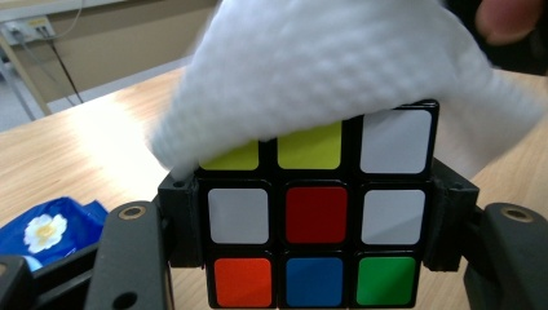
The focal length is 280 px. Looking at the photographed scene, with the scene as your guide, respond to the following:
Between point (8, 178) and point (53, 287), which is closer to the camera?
point (53, 287)

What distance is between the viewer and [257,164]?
0.075 m

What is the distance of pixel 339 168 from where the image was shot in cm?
7.3

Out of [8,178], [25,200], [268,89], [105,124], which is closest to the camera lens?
[268,89]

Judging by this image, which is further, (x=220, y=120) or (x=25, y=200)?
(x=25, y=200)

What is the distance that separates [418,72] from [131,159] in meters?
0.290

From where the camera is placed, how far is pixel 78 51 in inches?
50.31

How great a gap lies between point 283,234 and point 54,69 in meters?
1.575

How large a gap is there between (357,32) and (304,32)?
0.014 metres

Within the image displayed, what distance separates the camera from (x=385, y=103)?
0.237 feet

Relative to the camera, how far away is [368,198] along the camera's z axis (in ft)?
0.242

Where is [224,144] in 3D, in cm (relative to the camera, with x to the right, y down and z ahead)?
(-1.3, -0.3, 7.4)

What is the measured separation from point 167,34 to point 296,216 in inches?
68.25

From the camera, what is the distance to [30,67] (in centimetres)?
118.3

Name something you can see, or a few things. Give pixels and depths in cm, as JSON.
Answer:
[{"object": "puzzle cube", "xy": [316, 213], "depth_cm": 7.5}]

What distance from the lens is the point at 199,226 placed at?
0.076m

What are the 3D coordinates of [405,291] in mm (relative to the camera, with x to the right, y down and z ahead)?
(37, 39, 79)

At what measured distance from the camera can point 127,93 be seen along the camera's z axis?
1.451ft
